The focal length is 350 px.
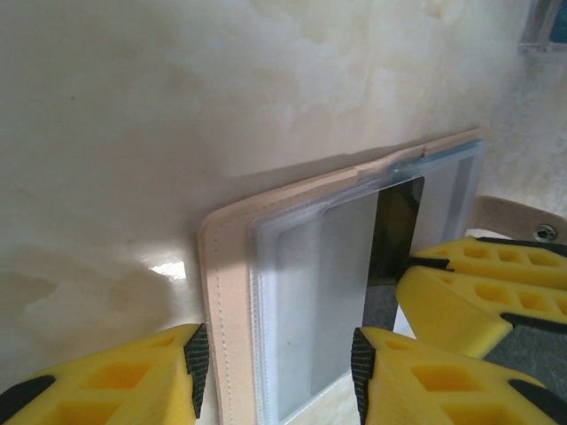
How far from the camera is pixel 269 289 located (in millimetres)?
119

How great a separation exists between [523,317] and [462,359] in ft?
0.173

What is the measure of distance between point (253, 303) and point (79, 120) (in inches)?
2.96

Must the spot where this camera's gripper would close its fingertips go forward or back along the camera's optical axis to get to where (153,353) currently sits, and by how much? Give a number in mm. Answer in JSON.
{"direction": "back", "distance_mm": 22}

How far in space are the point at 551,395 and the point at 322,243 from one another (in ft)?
0.252

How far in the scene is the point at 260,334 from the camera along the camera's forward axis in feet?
0.408

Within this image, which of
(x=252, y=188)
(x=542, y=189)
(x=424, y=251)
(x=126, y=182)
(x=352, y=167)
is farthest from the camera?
(x=542, y=189)

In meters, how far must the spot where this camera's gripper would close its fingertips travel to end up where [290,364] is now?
0.056

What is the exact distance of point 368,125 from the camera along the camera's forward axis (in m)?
0.120

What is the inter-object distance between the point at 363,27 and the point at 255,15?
3.9 cm

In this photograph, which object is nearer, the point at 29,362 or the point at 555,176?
the point at 29,362

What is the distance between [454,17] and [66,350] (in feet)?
0.535

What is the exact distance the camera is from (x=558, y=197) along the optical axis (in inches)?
12.86

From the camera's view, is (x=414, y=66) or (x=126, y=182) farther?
(x=414, y=66)

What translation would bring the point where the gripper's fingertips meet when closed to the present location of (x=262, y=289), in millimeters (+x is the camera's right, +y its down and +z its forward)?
(-6, -9, 23)

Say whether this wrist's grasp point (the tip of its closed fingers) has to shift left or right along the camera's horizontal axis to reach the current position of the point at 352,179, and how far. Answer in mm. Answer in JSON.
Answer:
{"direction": "right", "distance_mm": 25}

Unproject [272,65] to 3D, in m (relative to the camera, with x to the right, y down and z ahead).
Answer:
(-0.001, -0.038, 0.088)

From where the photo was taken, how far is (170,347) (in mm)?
75

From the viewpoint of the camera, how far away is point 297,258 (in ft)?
0.397

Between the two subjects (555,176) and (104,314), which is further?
(555,176)

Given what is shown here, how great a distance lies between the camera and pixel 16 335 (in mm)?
74

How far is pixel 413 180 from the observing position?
0.476 ft

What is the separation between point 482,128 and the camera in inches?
6.87

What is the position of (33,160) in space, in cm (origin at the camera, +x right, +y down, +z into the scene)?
(-4.6, -1.0, 6.5)

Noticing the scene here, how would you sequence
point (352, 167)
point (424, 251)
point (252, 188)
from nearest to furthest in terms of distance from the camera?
point (252, 188)
point (352, 167)
point (424, 251)

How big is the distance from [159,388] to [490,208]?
208mm

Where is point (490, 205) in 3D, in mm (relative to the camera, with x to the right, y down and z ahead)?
(126, -6, 204)
